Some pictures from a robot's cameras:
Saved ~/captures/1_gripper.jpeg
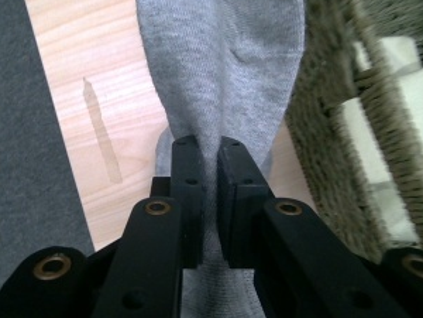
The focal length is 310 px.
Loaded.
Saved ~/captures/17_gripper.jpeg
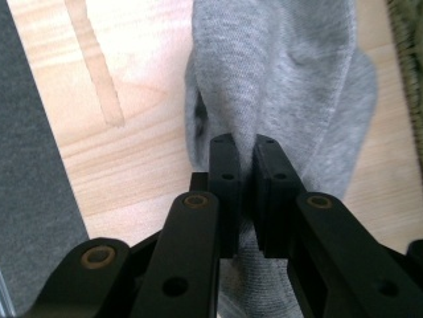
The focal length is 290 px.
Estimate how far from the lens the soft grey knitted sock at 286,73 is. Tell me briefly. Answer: Maybe 12.3 cm.
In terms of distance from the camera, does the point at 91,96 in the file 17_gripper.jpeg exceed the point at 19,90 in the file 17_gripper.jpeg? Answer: no
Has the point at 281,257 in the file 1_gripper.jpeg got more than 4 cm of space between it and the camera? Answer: yes
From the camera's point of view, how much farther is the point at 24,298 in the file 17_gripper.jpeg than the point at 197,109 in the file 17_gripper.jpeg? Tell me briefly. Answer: Looks like 73.2 cm.
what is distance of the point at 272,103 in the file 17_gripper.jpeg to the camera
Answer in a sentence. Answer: Its depth is about 12.2 cm.
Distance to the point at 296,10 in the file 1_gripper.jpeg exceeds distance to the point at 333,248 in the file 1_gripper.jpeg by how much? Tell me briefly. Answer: by 5.3 cm
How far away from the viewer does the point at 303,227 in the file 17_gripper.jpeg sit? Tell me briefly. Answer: About 7.0 cm.
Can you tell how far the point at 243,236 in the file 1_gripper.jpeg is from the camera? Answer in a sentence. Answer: The point at 243,236 in the file 1_gripper.jpeg sits about 8.6 cm away.
